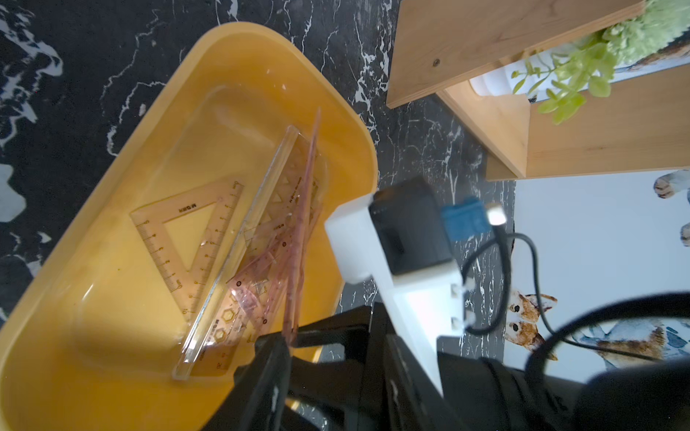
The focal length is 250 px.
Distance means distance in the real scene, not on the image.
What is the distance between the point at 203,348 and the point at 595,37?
396mm

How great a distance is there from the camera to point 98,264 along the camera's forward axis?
0.491ft

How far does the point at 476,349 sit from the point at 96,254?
64.8 centimetres

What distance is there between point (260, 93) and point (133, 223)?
0.429ft

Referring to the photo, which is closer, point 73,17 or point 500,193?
point 73,17

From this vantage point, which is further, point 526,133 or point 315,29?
point 526,133

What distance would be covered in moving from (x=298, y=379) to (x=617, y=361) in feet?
2.522

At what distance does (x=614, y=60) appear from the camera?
20.7 cm

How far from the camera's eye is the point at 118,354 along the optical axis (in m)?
0.158

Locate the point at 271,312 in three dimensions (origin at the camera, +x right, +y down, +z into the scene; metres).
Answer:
(-0.068, 0.083, 0.225)

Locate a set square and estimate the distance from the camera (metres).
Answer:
(188, 238), 0.182 metres

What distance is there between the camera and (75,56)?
14.3cm

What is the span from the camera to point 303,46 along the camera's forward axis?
245mm

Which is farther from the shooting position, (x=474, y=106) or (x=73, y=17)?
(x=474, y=106)

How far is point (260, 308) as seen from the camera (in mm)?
219

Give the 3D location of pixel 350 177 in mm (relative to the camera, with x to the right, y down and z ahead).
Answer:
(5, -35, 244)

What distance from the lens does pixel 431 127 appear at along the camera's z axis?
406 millimetres

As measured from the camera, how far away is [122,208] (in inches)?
6.03

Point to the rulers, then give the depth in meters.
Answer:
[237, 254], 0.204 meters
